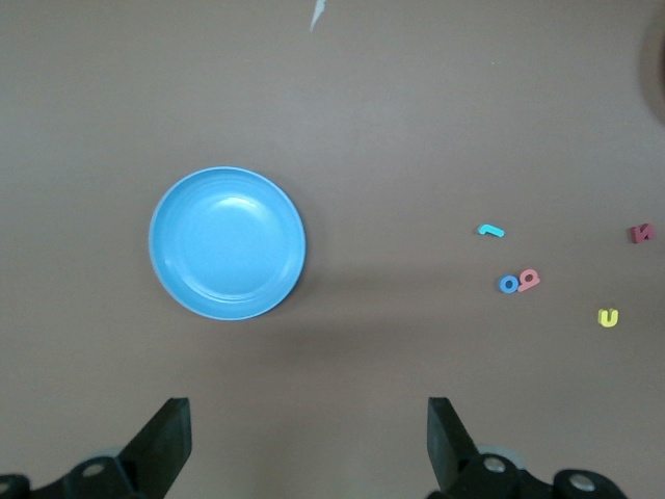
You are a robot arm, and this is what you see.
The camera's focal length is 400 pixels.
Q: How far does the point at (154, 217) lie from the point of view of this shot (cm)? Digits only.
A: 50.1
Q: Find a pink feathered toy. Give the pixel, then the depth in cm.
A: Not in the image.
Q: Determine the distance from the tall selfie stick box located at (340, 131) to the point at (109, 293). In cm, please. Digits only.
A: No tall selfie stick box in this image.
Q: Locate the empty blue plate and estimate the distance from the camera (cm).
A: (227, 242), 52.8 cm
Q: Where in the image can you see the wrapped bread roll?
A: Not visible.
